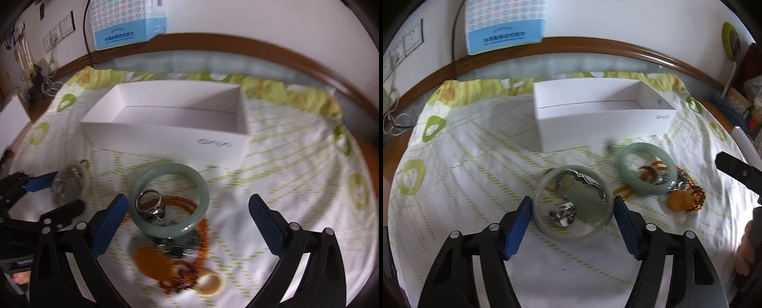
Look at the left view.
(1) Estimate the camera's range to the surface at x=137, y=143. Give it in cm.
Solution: Around 14.1 cm
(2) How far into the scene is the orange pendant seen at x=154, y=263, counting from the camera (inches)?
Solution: Around 3.3 in
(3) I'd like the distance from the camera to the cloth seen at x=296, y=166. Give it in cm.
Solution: Around 13.8 cm
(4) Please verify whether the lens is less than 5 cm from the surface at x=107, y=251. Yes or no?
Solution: No
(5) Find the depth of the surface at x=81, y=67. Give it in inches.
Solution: Around 11.8 in
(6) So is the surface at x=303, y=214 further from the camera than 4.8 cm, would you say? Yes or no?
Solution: Yes
